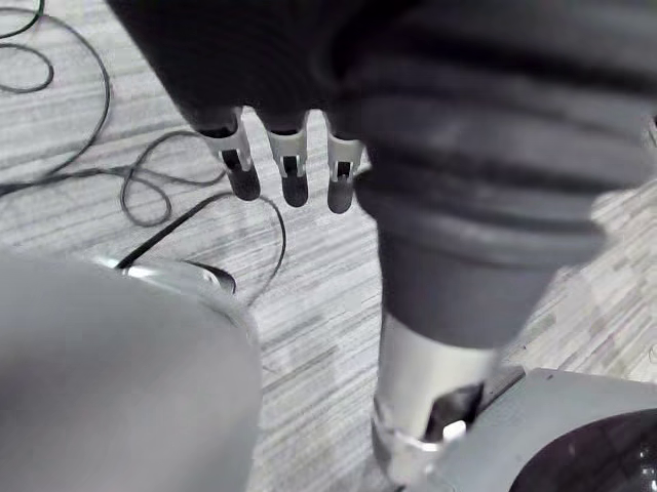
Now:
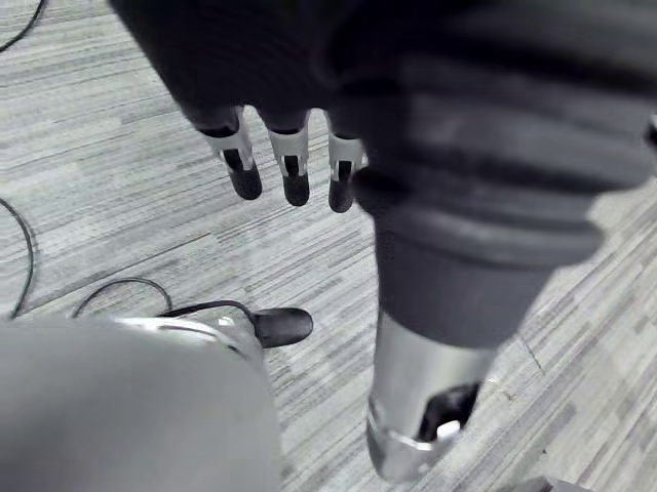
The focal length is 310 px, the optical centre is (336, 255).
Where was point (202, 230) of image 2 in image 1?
hidden
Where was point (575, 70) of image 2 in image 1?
on the gripper
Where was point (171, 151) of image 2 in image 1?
hidden
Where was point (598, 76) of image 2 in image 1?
on the gripper
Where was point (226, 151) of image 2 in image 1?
on the gripper
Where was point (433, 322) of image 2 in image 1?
on the gripper
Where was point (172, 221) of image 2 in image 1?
hidden
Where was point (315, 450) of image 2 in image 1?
[345, 303]
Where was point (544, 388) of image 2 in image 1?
hidden
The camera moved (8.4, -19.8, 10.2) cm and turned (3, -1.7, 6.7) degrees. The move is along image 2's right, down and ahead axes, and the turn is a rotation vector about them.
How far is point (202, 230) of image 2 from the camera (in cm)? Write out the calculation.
Same point in image 1: hidden, so can't triangulate
Depth: about 56.0 cm
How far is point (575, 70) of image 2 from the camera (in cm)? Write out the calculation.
Same point in image 1: it moves with the camera, so can't triangulate
Depth: about 3.6 cm
